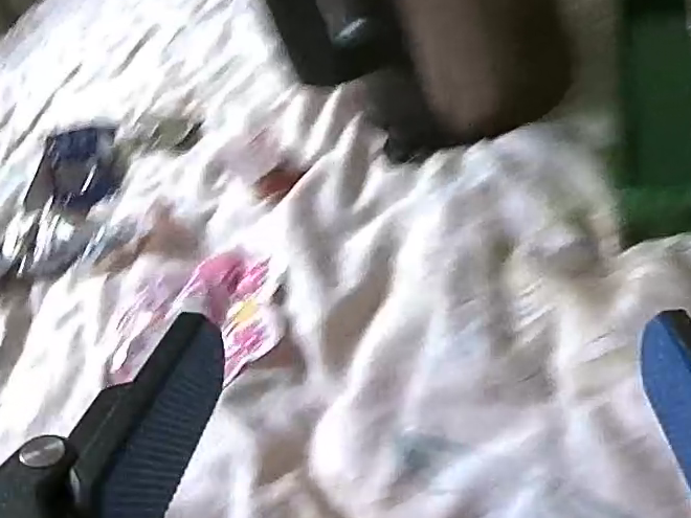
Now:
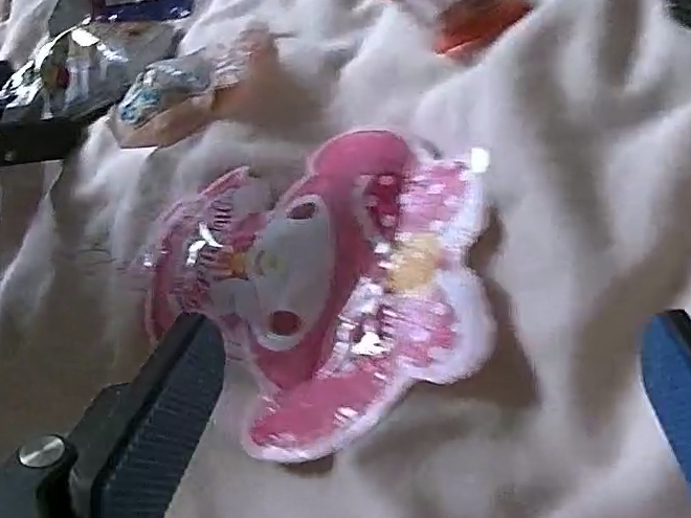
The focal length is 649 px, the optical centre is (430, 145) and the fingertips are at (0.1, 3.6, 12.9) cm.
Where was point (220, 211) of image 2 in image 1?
[146, 304]
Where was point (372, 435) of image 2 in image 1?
[227, 390]
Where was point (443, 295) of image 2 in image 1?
[260, 321]
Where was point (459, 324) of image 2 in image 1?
[266, 332]
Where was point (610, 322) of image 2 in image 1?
[340, 322]
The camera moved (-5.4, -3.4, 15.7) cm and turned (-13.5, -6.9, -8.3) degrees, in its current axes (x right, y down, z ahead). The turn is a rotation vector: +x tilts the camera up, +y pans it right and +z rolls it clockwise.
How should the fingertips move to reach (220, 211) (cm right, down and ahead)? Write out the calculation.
Match in image 1: (146, 304)
Lens distortion: too large to triangulate
Estimated depth ≈ 19.2 cm
Right of the camera ≈ -6.5 cm
Down from the camera ≈ 2.0 cm
From the fingertips = (right, down, depth) - fingertips = (-6.5, 2.0, 19.2) - (0.1, 3.6, 12.9) = (-6.6, -1.6, 6.3) cm
Between the fingers? no
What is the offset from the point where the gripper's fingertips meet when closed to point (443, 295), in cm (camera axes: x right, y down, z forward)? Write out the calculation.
Match in image 1: (260, 321)
Lens distortion: too large to triangulate
Estimated depth ≈ 15.8 cm
Right of the camera = (x - centre x) · depth / focal length = (443 - 430) · 15.8 / 649 = 0.3 cm
Down from the camera = (y - centre y) · depth / focal length = (295 - 145) · 15.8 / 649 = 3.7 cm
From the fingertips = (right, down, depth) - fingertips = (0.3, 3.7, 15.8) - (0.1, 3.6, 12.9) = (0.2, 0.1, 2.9) cm
Between the fingers? no
